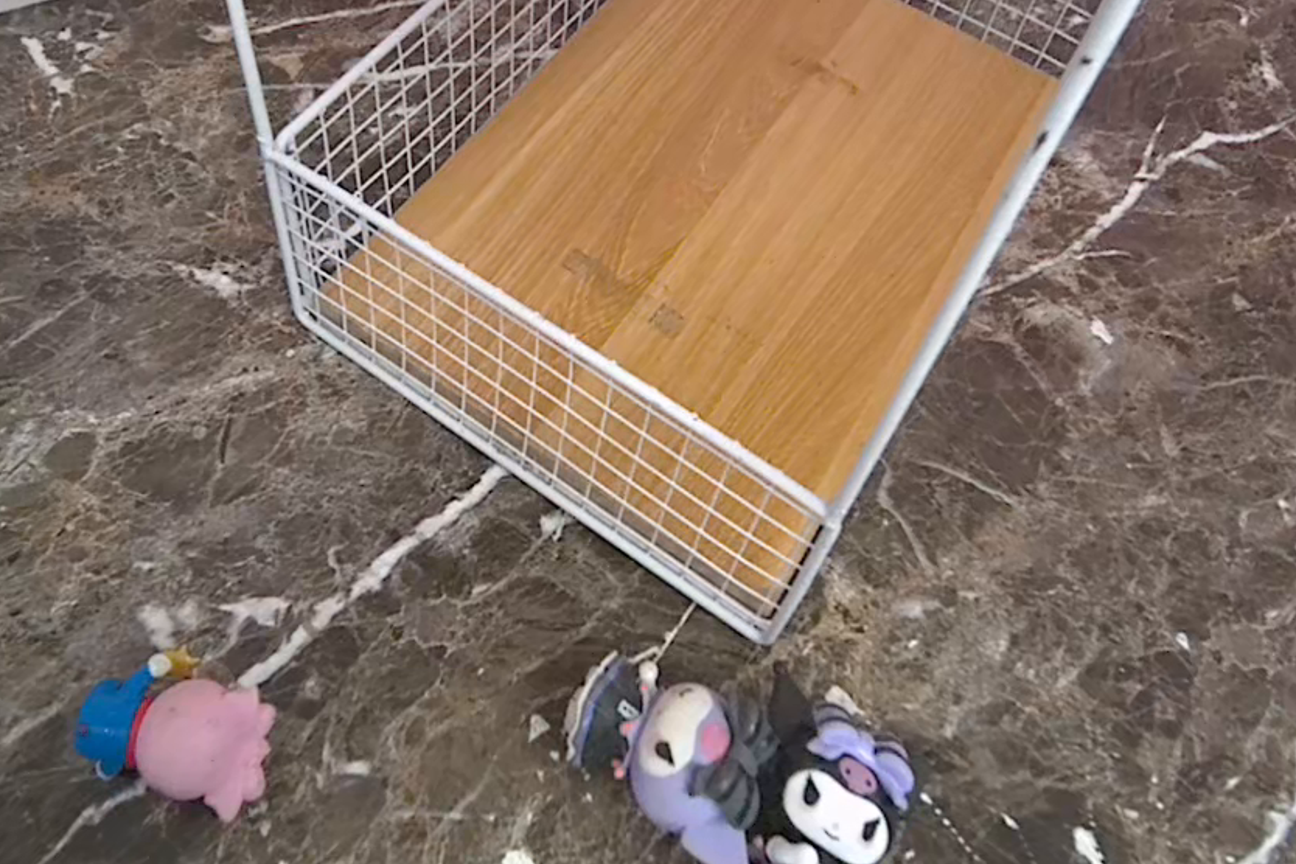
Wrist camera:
Question: What is the length of the pink tiny toy @ (176,729) at its widest or tallest, whichever is longer? (in inches)
Answer: About 2.0 in, I think.

Question: What's the depth of the pink tiny toy @ (176,729) in this frame? (in inches)
Answer: Close to 11.0 in.

